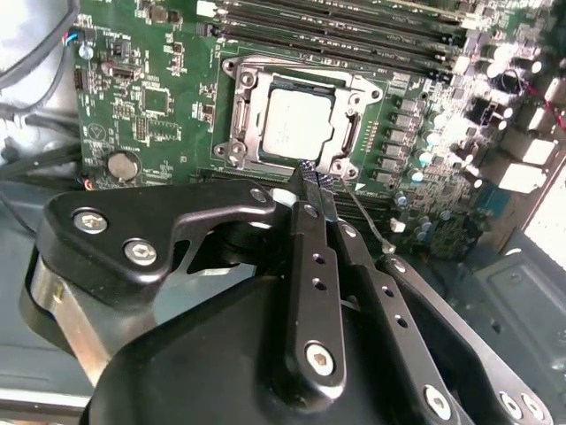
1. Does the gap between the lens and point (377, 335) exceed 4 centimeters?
yes
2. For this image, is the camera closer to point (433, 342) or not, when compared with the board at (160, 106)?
yes
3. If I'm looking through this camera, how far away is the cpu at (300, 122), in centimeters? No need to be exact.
23 centimeters
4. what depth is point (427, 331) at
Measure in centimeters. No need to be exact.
10 centimeters
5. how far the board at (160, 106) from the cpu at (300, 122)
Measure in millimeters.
92 millimeters
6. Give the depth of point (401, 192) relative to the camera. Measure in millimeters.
261 millimeters
